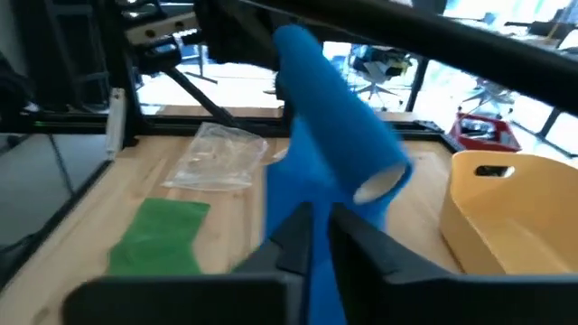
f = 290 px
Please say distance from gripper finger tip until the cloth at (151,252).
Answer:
roughly 13.3 inches
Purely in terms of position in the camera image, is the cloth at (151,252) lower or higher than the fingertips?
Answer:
lower
